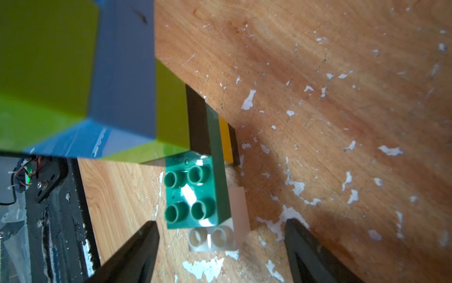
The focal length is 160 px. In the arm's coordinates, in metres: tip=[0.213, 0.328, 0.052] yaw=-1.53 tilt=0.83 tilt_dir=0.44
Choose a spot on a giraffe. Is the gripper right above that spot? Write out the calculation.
Giraffe: at (193, 193)
Spot straight below the gripper: (222, 228)
Offset right in the picture ≈ -0.006 m
Offset up in the picture ≈ 0.019 m
Picture right, in the arm's axes = (cos(yaw), sin(yaw)) = (cos(-1.53), sin(-1.53)) = (0.041, -0.999)
Picture up, in the arm's axes = (-sin(yaw), cos(yaw)) = (0.999, 0.041)
Move = offset right × picture right + offset up × picture up = -0.006 × (0.041, -0.999) + 0.019 × (0.999, 0.041) = (0.019, 0.007) m
Target = tip + move = (0.213, 0.328) + (0.019, 0.007) = (0.232, 0.335) m
Length of the move = √(0.019² + 0.007²) = 0.02025 m
Lined up (within 0.02 m)? 0.02025 ≥ 0.02, so no
